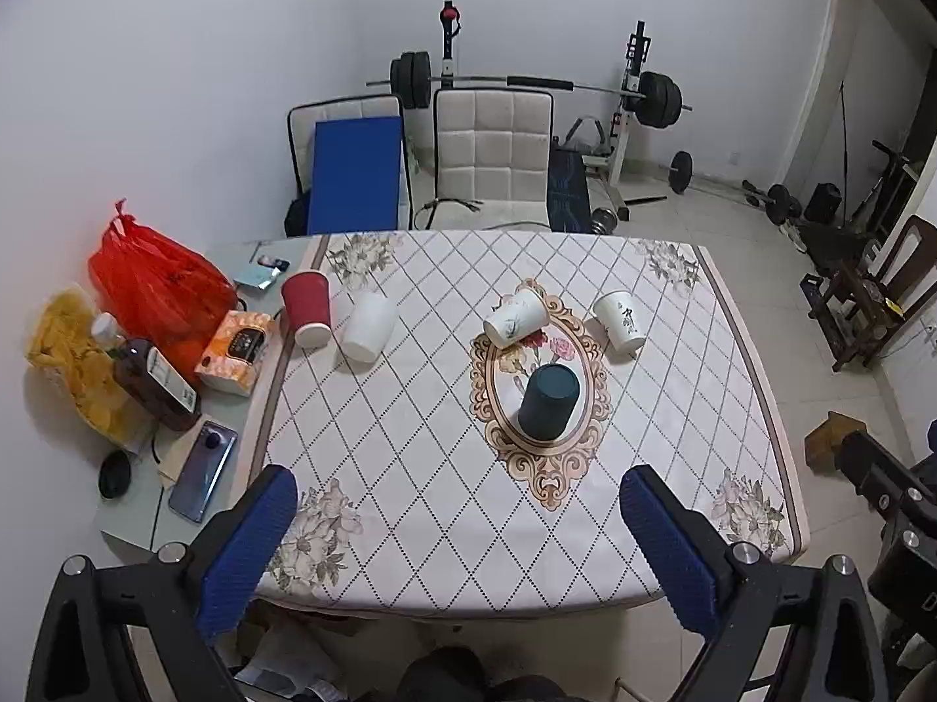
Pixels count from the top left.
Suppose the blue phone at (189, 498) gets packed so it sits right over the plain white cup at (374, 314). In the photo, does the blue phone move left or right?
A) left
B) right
B)
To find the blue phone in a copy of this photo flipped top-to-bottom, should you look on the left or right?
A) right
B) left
B)
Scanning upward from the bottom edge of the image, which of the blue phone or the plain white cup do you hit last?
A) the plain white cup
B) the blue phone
A)
